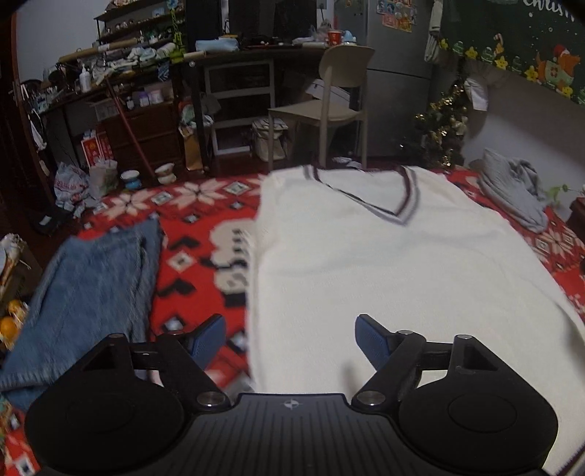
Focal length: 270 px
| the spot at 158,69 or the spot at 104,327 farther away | spot at 158,69 |
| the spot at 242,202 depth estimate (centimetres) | 39.0 |
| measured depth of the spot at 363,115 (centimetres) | 110.7 |
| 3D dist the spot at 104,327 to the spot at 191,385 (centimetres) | 19.3 |
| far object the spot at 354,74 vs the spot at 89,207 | spot at 89,207 |
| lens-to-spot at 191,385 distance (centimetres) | 6.5 |
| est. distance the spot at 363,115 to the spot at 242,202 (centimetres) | 100.1 |
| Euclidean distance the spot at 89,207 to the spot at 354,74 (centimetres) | 167.3 |
